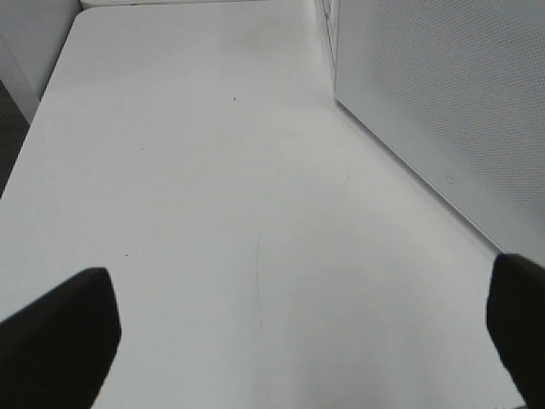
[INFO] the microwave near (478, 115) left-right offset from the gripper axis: 5 inches right
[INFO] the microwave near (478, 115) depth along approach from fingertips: 10 inches
